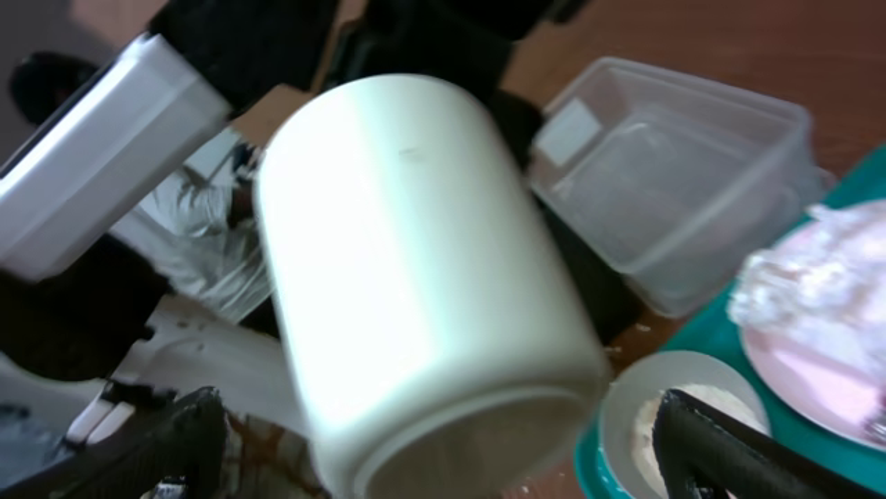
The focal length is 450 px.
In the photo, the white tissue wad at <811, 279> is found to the right of the gripper.
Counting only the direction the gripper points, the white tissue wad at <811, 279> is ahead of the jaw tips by 9.6 in.
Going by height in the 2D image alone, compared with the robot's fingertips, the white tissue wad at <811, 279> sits higher.
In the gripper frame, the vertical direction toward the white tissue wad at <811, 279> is down.
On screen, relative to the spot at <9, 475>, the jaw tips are higher.
